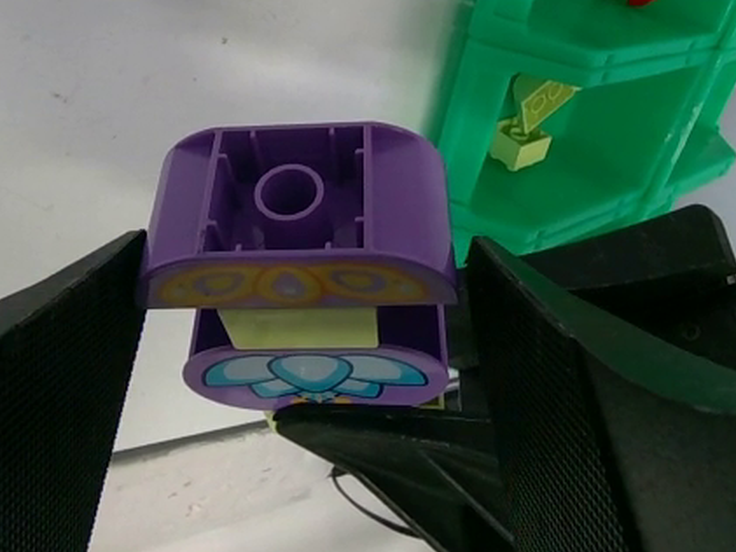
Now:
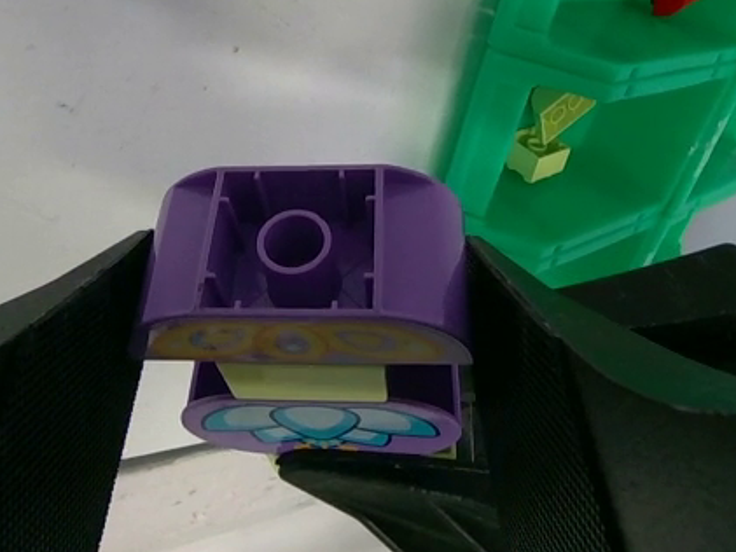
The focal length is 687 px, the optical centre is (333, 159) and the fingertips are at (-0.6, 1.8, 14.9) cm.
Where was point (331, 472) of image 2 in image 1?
[326, 424]
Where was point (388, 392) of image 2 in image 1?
[379, 337]
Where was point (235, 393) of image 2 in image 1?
[234, 343]
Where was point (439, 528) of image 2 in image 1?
[431, 481]
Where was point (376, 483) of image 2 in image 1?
[368, 433]
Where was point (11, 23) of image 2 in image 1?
[6, 15]
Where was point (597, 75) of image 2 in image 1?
[574, 62]
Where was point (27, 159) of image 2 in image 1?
[22, 149]
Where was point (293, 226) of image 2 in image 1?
[288, 180]
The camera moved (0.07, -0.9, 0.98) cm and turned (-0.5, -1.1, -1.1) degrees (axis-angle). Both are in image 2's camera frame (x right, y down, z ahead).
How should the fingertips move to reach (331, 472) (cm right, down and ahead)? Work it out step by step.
Match in image 1: (326, 424)
Lens distortion: small
Corrected for the turn = (326, 424) rotated by (0.5, 1.1, 1.1) degrees = (334, 417)
Parallax in y = 417 - 472 = -55 px
Pixels from centre = 417 - 159 = 258 px
Depth = (focal length * move down - pixels from centre * move ahead) / parallax = (687 * (-0.9) - 258 * 0.98) / (-55) = (-618.3 - 252.84) / (-55) = -871.14 / (-55) = 15.8 cm
Right of the camera = (x - centre x) * depth / focal length = (331 - 333) * 15.8 / 687 = 0.0 cm
Down from the camera = (y - centre y) * depth / focal length = (472 - 159) * 15.8 / 687 = 7.2 cm
Offset = (right, down, depth) - fingertips = (0.0, 7.2, 15.8) - (-0.6, 1.8, 14.9) = (0.6, 5.4, 0.9) cm
Between the fingers? no
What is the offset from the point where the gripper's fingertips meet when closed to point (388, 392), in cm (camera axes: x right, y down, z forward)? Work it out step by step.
Match in image 1: (379, 337)
Lens distortion: small
Corrected for the turn = (379, 337) rotated by (0.5, 1.1, 1.1) degrees = (389, 332)
Parallax in y = 332 - 392 = -60 px
Pixels from centre = 332 - 159 = 173 px
Depth = (focal length * move down - pixels from centre * move ahead) / parallax = (687 * (-0.9) - 173 * 0.98) / (-60) = (-618.3 - 169.54) / (-60) = -787.84 / (-60) = 13.1 cm
Right of the camera = (x - centre x) * depth / focal length = (388 - 333) * 13.1 / 687 = 1.0 cm
Down from the camera = (y - centre y) * depth / focal length = (392 - 159) * 13.1 / 687 = 4.4 cm
Offset = (right, down, depth) - fingertips = (1.0, 4.4, 13.1) - (-0.6, 1.8, 14.9) = (1.6, 2.6, -1.8) cm
Between the fingers? maybe
